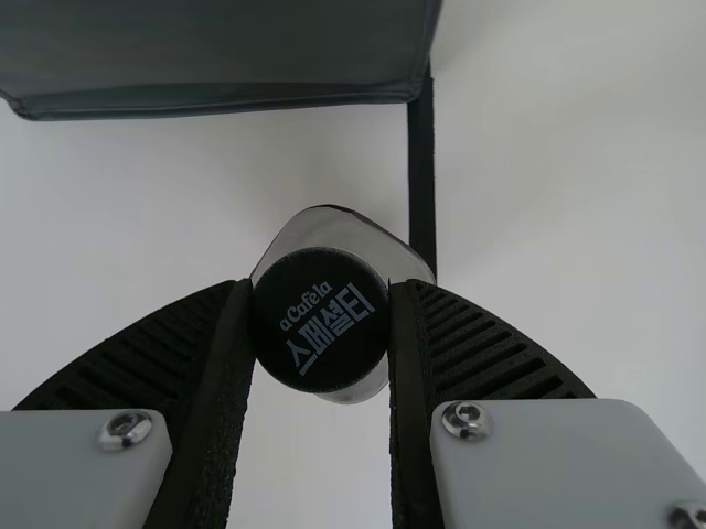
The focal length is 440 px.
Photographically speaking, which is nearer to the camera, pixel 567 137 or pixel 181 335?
pixel 181 335

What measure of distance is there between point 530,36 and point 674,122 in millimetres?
117

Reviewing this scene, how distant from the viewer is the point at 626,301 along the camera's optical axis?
0.294 meters

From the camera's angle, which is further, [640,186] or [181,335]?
[640,186]

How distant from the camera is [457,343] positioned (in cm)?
9.2

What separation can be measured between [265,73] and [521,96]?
177 millimetres

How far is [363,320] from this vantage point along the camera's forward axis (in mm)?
112

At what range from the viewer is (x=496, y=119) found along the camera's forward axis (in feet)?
0.995

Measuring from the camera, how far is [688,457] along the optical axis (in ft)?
0.947

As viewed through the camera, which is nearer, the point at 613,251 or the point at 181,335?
the point at 181,335

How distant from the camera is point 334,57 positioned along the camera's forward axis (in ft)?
0.817

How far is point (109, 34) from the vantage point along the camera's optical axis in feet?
0.689

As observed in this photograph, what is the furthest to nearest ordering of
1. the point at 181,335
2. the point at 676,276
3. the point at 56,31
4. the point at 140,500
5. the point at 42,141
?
1. the point at 42,141
2. the point at 676,276
3. the point at 56,31
4. the point at 181,335
5. the point at 140,500

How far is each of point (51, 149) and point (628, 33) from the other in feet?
1.392

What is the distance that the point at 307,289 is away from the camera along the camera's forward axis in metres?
0.112

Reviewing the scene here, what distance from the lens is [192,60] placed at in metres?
0.240

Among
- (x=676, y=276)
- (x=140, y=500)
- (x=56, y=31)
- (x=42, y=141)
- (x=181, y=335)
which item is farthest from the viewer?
(x=42, y=141)

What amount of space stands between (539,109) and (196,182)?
24.9 centimetres

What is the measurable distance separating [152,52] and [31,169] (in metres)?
0.161

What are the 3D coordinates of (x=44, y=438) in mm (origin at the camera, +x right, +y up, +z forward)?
(-44, -25, 61)

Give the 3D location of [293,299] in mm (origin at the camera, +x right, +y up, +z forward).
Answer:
(-16, -9, 113)

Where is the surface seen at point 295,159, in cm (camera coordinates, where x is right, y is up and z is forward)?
(-4.2, 7.4, 30.7)

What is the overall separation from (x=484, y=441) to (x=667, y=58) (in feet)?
1.172
